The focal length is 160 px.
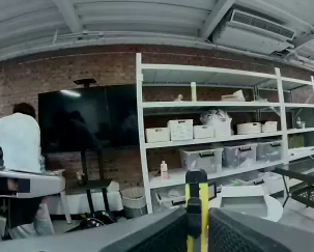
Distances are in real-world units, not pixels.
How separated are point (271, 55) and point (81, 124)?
3.457 metres

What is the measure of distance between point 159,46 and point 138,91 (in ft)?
4.015

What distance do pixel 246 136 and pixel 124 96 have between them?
153.7 cm

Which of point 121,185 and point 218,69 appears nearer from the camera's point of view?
point 218,69

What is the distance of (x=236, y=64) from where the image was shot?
249.6 cm

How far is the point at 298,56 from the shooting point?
7.147ft

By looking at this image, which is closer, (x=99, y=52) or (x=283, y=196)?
(x=283, y=196)

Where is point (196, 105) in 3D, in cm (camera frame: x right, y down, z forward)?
(42.7, -23.4, 168.9)

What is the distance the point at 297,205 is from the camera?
1351mm

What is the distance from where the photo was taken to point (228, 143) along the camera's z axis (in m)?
2.202

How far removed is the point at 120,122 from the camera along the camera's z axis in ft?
5.963

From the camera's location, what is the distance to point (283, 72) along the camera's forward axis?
101.25 inches

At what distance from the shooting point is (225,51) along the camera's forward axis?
250.2 centimetres

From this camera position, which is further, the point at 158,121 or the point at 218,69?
the point at 158,121

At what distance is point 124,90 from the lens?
1.818m

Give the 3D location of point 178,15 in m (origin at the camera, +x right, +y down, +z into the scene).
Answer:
(0.254, -1.738, 2.193)

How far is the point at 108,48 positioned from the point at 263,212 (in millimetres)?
2756
